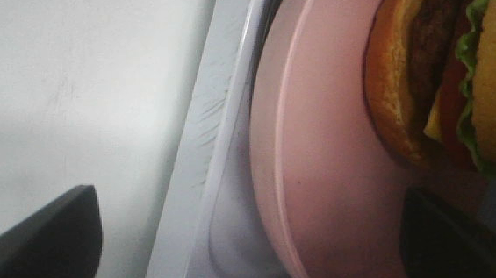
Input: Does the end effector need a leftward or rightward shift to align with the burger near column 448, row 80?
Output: Right, judging by the image.
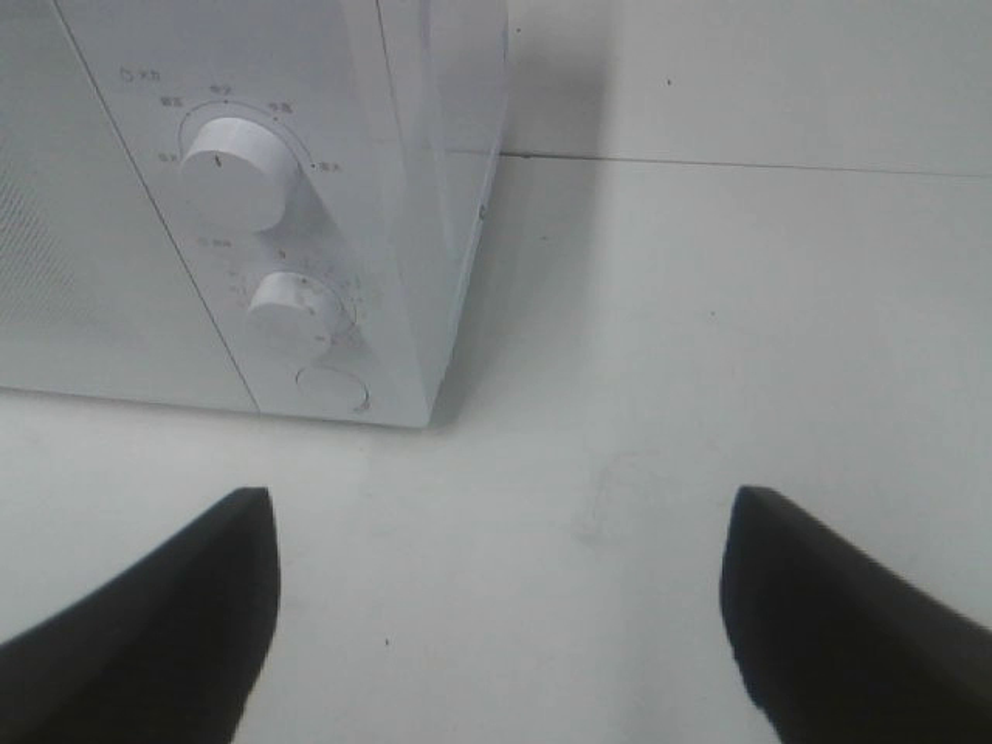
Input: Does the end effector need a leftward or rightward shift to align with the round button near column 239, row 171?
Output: Left, judging by the image.
